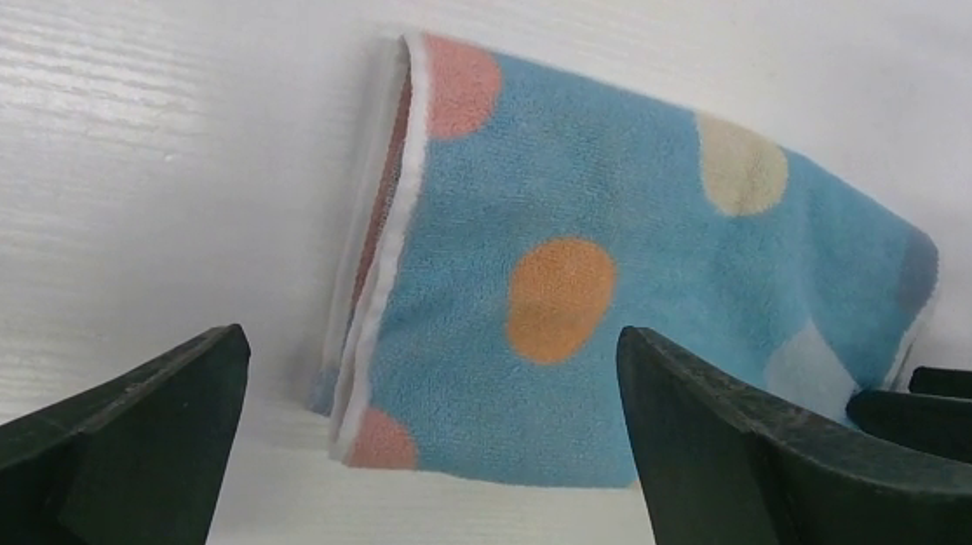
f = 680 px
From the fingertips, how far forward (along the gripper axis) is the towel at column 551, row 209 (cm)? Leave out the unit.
7
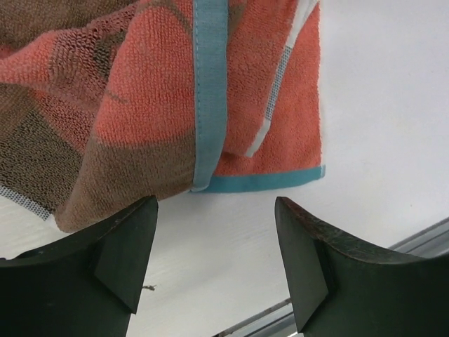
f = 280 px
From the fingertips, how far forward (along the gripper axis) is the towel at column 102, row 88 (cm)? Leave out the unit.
3
